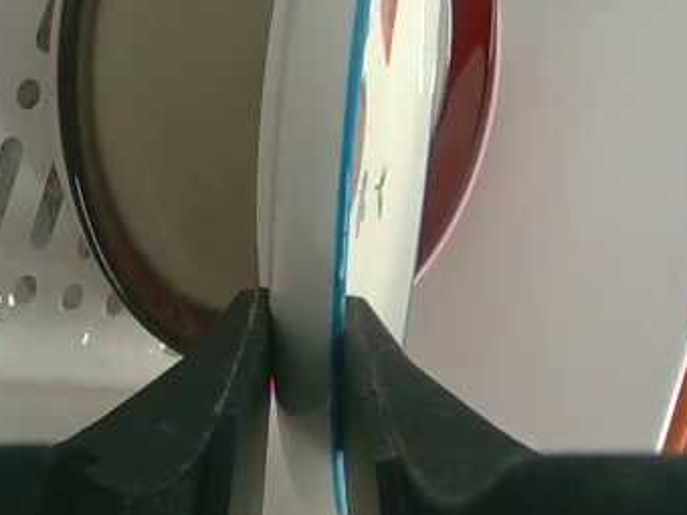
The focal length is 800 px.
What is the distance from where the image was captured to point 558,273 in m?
0.351

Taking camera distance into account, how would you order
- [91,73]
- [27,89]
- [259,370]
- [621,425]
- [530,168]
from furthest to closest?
[530,168] > [621,425] > [27,89] > [91,73] > [259,370]

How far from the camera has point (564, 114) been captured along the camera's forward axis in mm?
355

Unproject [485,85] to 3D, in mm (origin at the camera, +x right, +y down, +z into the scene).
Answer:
(57, -68, 315)

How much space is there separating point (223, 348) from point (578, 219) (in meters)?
0.269

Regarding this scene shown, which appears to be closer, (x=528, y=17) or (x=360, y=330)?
(x=360, y=330)

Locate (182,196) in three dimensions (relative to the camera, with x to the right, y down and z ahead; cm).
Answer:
(-4.4, -1.7, 21.6)

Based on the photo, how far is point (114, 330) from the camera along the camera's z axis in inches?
10.75

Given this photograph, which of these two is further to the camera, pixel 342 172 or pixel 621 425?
pixel 621 425

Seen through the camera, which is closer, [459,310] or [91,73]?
[91,73]

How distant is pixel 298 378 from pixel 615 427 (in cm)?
23.9

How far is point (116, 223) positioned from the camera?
201 mm

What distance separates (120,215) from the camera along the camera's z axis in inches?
7.94

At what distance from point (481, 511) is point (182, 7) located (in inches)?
7.21

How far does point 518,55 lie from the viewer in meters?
0.365

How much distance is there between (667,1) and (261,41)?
0.659 feet

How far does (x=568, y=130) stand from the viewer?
0.354 metres

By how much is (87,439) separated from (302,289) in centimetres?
5.3

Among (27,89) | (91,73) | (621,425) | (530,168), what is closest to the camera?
(91,73)

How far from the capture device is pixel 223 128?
0.219 m

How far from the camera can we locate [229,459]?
76 millimetres

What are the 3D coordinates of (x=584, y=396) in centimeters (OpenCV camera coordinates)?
(10.1, 5.8, 34.0)

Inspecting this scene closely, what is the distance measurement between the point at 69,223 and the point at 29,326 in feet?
0.113
